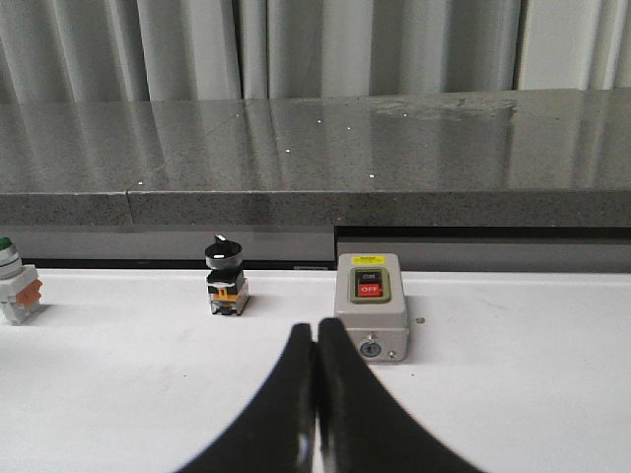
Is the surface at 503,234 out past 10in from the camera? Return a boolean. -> true
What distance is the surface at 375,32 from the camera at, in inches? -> 40in or so.
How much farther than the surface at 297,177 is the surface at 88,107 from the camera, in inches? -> Looks like 19in.
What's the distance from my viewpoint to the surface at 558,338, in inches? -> It's about 16in away.
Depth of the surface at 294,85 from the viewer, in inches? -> Roughly 43in.
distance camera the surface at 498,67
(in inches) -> It's about 40in away.
